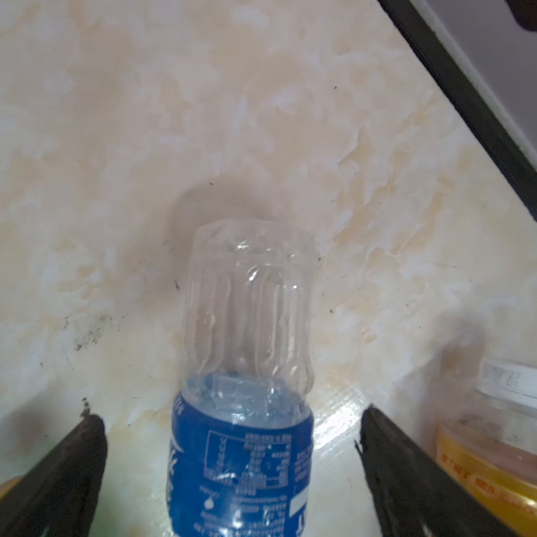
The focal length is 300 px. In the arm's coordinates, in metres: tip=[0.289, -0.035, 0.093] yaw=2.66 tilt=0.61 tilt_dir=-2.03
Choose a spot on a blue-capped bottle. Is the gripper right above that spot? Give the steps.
Blue-capped bottle: at (242, 416)
Spot straight below the gripper: (229, 402)
Gap right in the picture ≈ 0.005 m
Gap up in the picture ≈ -0.004 m
Picture right, in the arm's axes = (cos(yaw), sin(yaw)) = (cos(2.66), sin(2.66)) = (-0.886, 0.463)
Picture up, in the arm's axes = (-sin(yaw), cos(yaw)) = (-0.463, -0.886)
Move = gap right × picture right + gap up × picture up = 0.005 × (-0.886, 0.463) + (-0.004) × (-0.463, -0.886) = (-0.003, 0.006) m
Target = tip + move = (0.289, -0.035) + (-0.003, 0.006) = (0.286, -0.029) m
Distance to move = √((-0.003)² + 0.006²) = 0.007 m
Lined up (within 0.02 m)? 0.007 < 0.02, so yes
